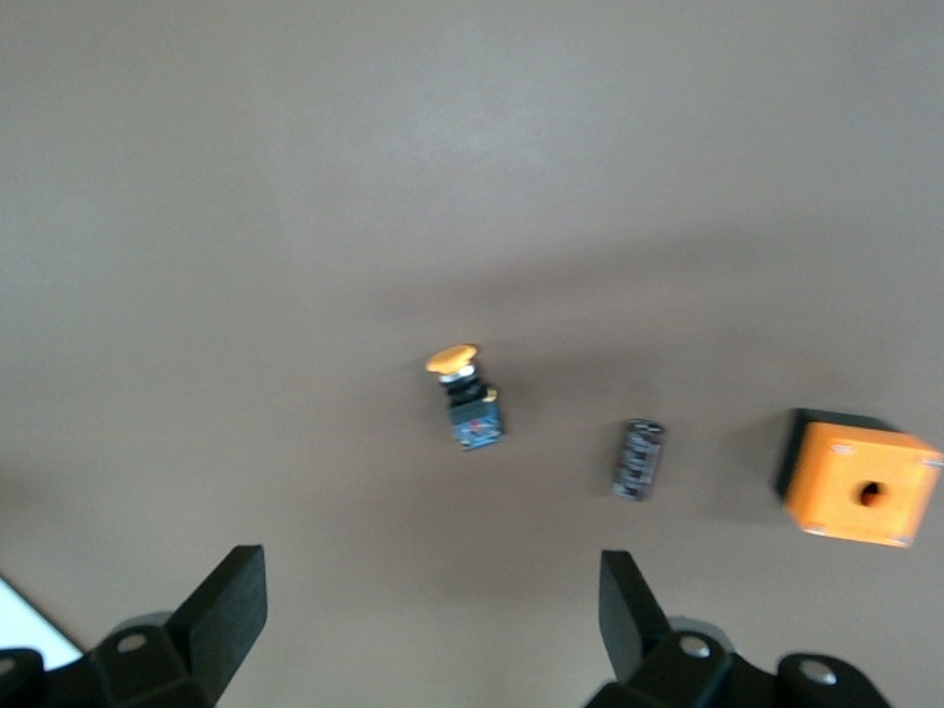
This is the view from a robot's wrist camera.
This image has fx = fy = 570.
Looking at the image, how far left or right of the fingertips is the orange box located at column 860, row 481? No need to be exact. 288 mm to the right.
Looking at the image, how far left or right of the fingertips is the orange-capped button located at column 466, row 396? No need to be exact. 7 mm to the right.
find the forward offset of the orange-capped button located at column 466, row 396 from the fingertips along the gripper's pointing direction
No need to be exact. ~287 mm.
Is the gripper going to be short of the orange box located at column 860, row 481 even after moving 100 mm in the direction it points? Return a boolean. True
